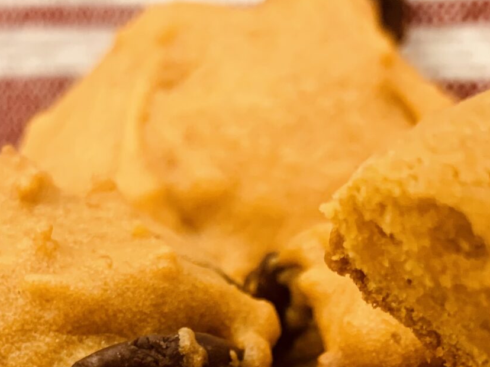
Question: The golden brown cookie at (247,104) is less than 70 millimetres from camera, true? Reply YES or NO.
Answer: NO

Question: I'm trying to figure out if the spot at (323,160) or the spot at (489,140) is closer to the camera. Which?
Answer: spot at (489,140)

Question: Which would the camera see as farther away: the spot at (7,192) or the spot at (207,35)?
Answer: spot at (207,35)

Question: Distance between the golden brown cookie at (247,104) and the spot at (207,35) please
Answer in millimetres. No need to be exact. Leave out the unit.
Answer: 11

Question: Straight-line distance, the spot at (7,192) to the spot at (489,140)? Answer in millimetres. No need to be exact. Leave out the unit.
Answer: 32

